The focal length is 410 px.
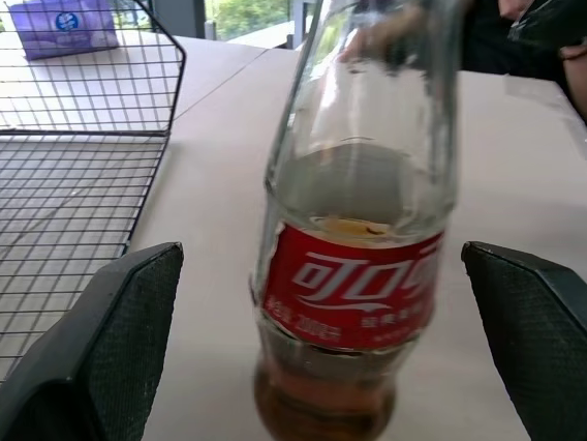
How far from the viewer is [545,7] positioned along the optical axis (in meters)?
0.155

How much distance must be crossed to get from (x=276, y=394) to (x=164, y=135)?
26.6cm

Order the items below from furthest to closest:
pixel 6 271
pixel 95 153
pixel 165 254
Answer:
pixel 95 153 → pixel 6 271 → pixel 165 254

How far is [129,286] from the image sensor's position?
70mm

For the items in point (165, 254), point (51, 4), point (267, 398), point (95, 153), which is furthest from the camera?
point (51, 4)

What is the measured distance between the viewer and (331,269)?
0.315 ft

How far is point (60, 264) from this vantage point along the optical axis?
222mm

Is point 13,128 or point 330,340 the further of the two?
point 13,128

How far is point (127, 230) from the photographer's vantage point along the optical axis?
249 millimetres

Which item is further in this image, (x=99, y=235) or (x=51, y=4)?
(x=51, y=4)

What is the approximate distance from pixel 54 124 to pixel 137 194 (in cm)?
13.4

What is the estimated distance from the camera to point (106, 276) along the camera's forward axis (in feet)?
0.240

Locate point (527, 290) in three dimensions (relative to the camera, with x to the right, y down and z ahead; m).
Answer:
(0.042, 0.013, 0.073)

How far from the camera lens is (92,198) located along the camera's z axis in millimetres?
274

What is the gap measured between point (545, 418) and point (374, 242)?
4.5cm

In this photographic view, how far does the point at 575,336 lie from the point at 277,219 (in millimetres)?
63

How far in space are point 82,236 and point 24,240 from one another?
3.3cm

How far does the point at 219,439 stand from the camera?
0.149m

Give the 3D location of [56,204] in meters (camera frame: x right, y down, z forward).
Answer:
(-0.157, -0.011, 0.267)

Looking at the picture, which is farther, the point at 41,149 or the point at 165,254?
the point at 41,149

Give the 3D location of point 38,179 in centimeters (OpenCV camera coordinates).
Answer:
(-18.4, -3.0, 29.1)

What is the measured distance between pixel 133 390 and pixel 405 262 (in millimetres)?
63

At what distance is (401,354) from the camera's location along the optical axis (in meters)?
0.124
